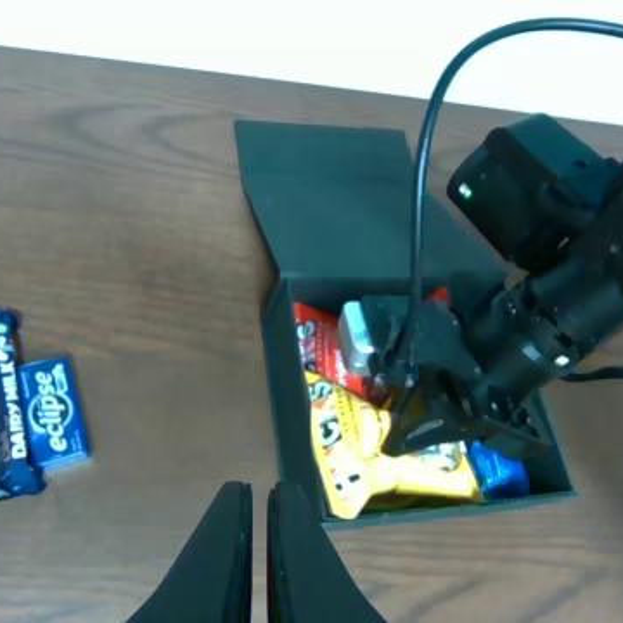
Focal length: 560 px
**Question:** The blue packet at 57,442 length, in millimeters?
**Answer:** 79 millimetres

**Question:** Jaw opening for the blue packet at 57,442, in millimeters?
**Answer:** 36 millimetres

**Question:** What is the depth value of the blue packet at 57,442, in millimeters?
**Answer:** 401 millimetres

